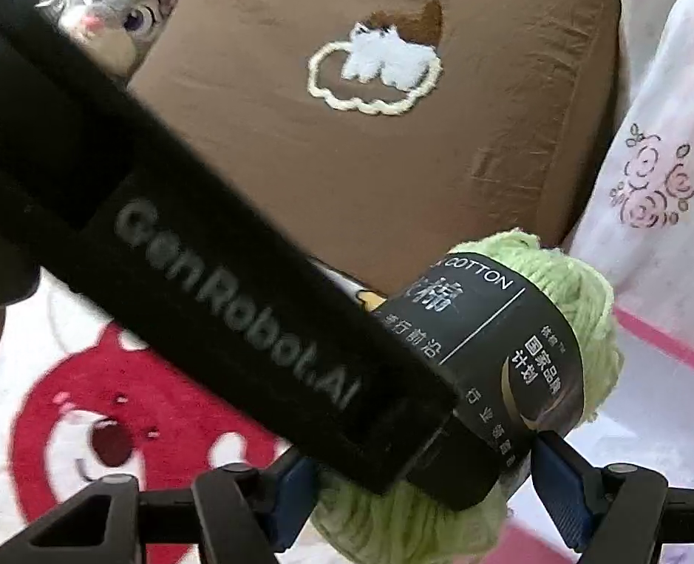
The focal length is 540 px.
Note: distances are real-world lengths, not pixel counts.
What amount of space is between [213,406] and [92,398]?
11.4cm

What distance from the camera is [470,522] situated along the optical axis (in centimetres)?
11.8

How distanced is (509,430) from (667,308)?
32.4 centimetres

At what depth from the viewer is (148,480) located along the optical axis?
0.380 meters

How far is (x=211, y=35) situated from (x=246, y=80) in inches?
4.41

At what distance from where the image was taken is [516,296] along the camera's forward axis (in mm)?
135

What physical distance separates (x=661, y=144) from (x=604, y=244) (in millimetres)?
94

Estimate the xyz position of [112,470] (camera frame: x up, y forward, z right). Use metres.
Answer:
(-0.143, 0.385, -0.189)

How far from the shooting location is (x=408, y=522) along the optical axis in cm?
11.6

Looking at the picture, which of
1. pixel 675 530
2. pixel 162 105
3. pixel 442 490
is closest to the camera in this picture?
pixel 675 530

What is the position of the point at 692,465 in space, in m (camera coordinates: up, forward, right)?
(-0.149, 0.362, 0.279)

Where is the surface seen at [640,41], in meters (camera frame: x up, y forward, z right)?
(0.200, 0.365, 0.228)

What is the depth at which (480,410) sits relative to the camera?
0.121m

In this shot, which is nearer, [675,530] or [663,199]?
[675,530]

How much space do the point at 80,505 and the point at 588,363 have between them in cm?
12.9

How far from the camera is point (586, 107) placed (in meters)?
0.402

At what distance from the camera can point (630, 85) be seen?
1.280ft

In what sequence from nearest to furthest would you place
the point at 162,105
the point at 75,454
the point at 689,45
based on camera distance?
the point at 689,45 → the point at 75,454 → the point at 162,105

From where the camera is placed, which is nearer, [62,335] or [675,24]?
[675,24]

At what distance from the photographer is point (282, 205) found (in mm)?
578

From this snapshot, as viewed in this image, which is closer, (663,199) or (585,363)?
(585,363)

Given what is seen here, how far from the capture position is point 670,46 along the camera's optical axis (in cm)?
32.7

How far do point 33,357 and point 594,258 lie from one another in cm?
52.0
